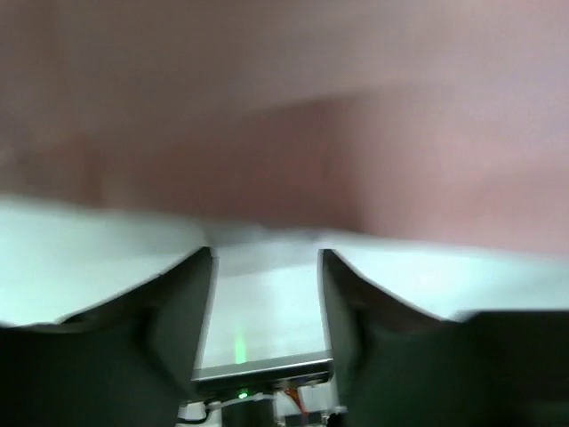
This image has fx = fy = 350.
quick check: the point at (374, 175) or the point at (431, 375) closer to cam? Format: JSON
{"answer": "point at (431, 375)"}

Measure the straight-line distance from the point at (556, 116) to the point at (374, 175). (in inches) Format: JSON
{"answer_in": 2.3}

Need depth of the blurred pink cloth located at (356, 132) from the camera. (in inches) Format: JSON
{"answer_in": 4.3}

